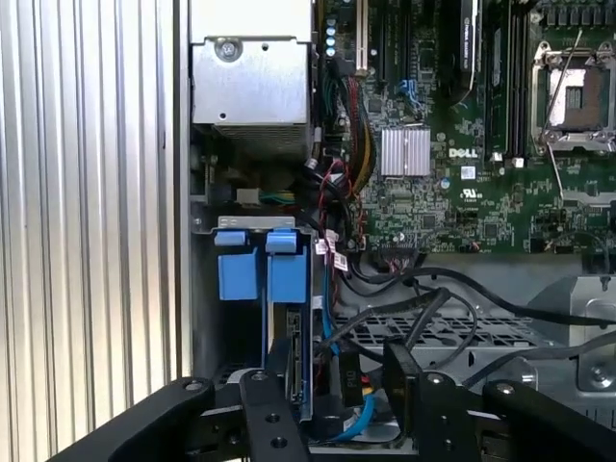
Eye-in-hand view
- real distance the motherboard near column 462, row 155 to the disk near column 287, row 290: 9.1 inches.
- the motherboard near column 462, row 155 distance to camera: 13.7 inches.
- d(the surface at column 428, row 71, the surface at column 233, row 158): 8.2 inches.
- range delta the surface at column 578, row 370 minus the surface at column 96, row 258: -4.0 inches.
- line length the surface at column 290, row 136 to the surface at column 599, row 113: 11.9 inches.
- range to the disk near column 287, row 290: 8.3 inches.
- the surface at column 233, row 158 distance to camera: 10.0 inches.
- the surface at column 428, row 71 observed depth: 13.6 inches.
